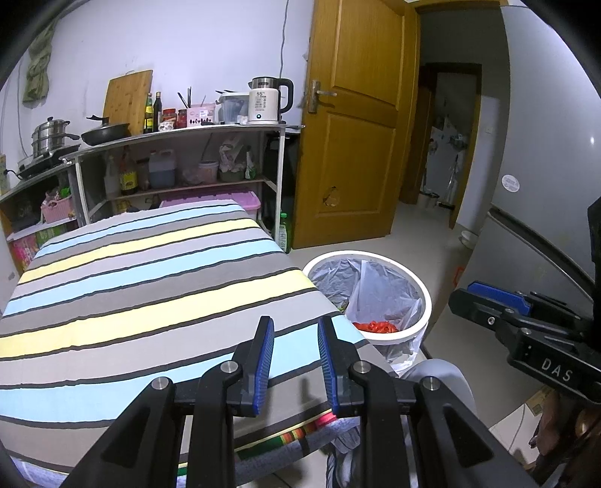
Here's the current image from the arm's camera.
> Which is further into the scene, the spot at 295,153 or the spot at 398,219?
The spot at 398,219.
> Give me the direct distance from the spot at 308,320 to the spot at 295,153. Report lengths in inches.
49.0 inches.
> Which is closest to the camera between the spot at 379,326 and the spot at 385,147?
The spot at 379,326.
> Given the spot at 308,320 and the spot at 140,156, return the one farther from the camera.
The spot at 140,156.
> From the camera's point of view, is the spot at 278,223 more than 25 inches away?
Yes.
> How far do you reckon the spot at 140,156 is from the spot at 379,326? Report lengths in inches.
55.3 inches.
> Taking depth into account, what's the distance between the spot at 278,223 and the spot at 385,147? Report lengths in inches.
33.7 inches.
